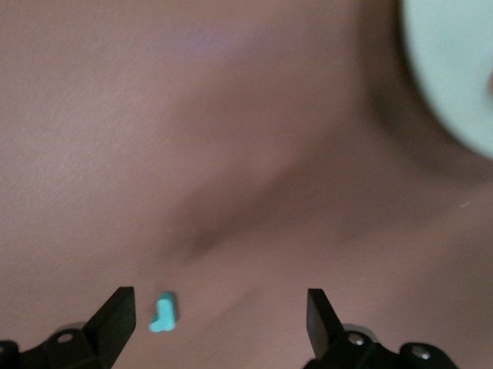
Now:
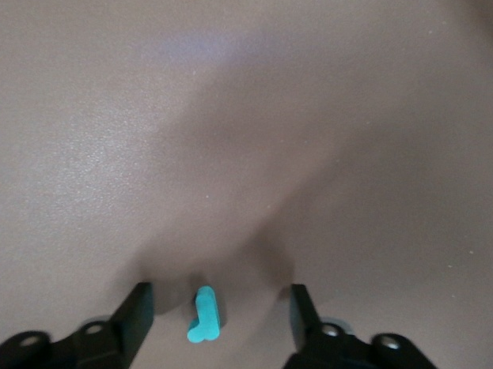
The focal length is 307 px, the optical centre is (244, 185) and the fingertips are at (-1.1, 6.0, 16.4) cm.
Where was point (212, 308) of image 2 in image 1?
[170, 309]
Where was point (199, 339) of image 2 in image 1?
[158, 330]
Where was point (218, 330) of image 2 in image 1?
[174, 323]
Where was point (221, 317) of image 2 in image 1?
[177, 313]
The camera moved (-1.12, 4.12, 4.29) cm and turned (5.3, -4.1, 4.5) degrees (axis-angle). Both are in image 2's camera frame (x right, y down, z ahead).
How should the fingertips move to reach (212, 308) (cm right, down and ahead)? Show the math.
Same point in image 1: (170, 309)
Lens distortion: small
With the camera's turn undone = (170, 309) rotated by (-5.3, 4.1, -4.5) degrees = (201, 346)
Disparity in y = 346 - 308 = 38 px
Pixels from centre = 346 - 185 = 161 px
Depth = (focal length · move down - pixels from centre · move ahead) / disparity = (307 · 4.12 - 161 · 4.29) / 38 = (1264.84 - 690.69) / 38 = 574.15 / 38 = 15.1 cm
Right of the camera = (x - centre x) · depth / focal length = (212 - 244) · 15.1 / 307 = -1.6 cm
Down from the camera = (y - centre y) · depth / focal length = (308 - 185) · 15.1 / 307 = 6.0 cm
Offset = (right, down, depth) - fingertips = (-1.6, 6.0, 15.1) - (-1.1, 6.0, 16.4) = (-0.5, 0.0, -1.3) cm
Between the fingers? yes
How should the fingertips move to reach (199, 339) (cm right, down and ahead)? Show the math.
Same point in image 1: (158, 330)
Lens distortion: small
With the camera's turn undone = (158, 330) rotated by (-5.3, 4.1, -4.5) degrees = (191, 369)
Disparity in y = 369 - 339 = 30 px
Pixels from centre = 369 - 185 = 184 px
Depth = (focal length · move down - pixels from centre · move ahead) / disparity = (307 · 4.12 - 184 · 4.29) / 30 = (1264.84 - 789.36) / 30 = 475.48 / 30 = 15.8 cm
Right of the camera = (x - centre x) · depth / focal length = (199 - 244) · 15.8 / 307 = -2.3 cm
Down from the camera = (y - centre y) · depth / focal length = (339 - 185) · 15.8 / 307 = 7.9 cm
Offset = (right, down, depth) - fingertips = (-2.3, 7.9, 15.8) - (-1.1, 6.0, 16.4) = (-1.2, 1.9, -0.6) cm
Between the fingers? no
